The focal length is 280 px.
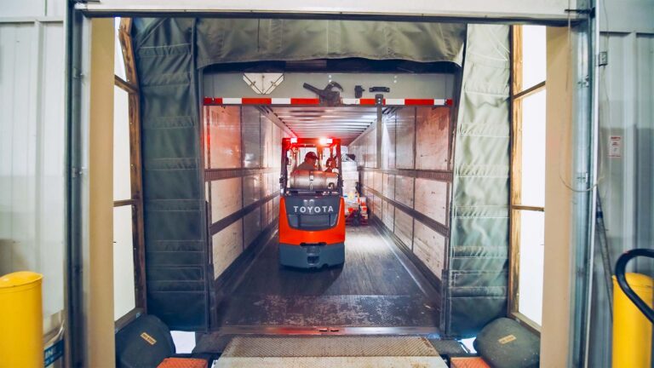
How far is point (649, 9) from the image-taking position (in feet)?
6.52

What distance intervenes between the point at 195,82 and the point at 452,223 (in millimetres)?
3551

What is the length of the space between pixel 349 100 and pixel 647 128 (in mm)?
2623

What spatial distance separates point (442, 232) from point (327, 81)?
2827 millimetres

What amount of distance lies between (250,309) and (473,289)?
10.1 feet

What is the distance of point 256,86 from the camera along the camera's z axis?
3594mm

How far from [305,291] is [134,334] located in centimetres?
247

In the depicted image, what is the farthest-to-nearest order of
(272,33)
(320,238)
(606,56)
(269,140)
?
(269,140), (320,238), (272,33), (606,56)

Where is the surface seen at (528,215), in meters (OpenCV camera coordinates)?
(2.41, 0.38, 3.37)

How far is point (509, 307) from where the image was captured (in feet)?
11.7

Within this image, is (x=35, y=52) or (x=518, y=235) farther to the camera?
(x=518, y=235)

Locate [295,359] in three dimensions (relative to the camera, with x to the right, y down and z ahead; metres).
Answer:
(-0.32, 1.83, 2.93)

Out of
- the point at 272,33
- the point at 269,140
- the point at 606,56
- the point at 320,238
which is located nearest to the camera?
the point at 606,56

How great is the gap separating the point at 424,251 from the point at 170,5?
16.4ft

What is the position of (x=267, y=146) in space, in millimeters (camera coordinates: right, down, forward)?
(-1819, -1139, 8664)

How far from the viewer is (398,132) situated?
7.07 metres

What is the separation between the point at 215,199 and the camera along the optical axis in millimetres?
4512

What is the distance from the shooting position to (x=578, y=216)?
1.97 metres

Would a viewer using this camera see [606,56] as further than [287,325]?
No

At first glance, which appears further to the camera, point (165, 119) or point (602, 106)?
point (165, 119)

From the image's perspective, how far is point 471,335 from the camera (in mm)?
3596

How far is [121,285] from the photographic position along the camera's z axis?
3.17 metres

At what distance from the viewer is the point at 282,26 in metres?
3.32
